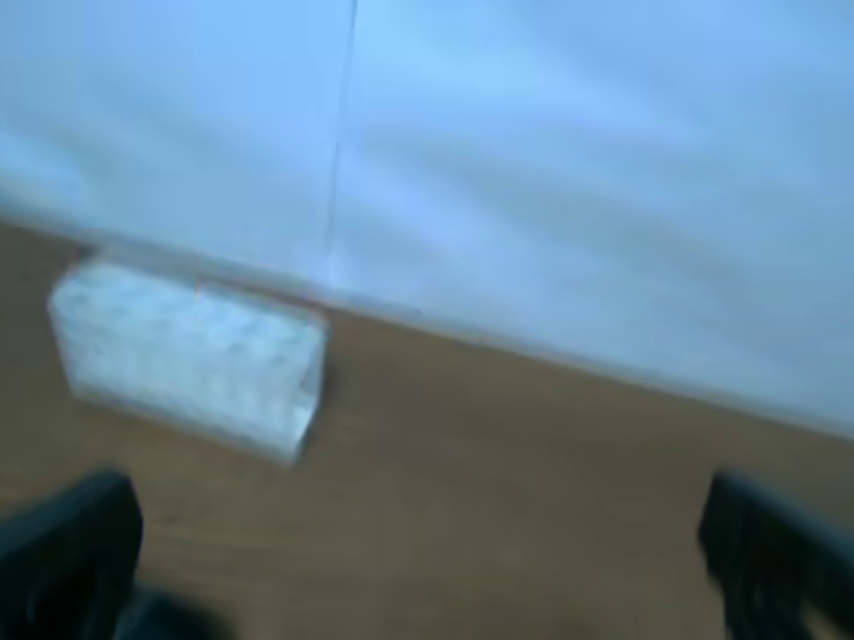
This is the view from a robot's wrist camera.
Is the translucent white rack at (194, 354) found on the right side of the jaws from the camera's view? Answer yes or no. no
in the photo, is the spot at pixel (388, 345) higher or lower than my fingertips higher
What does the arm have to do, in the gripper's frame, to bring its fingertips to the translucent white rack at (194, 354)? left 15.7cm, down 13.1cm, forward 26.2cm
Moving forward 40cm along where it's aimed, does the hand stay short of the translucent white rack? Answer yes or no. no
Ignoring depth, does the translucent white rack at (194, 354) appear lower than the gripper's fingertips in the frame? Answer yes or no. no
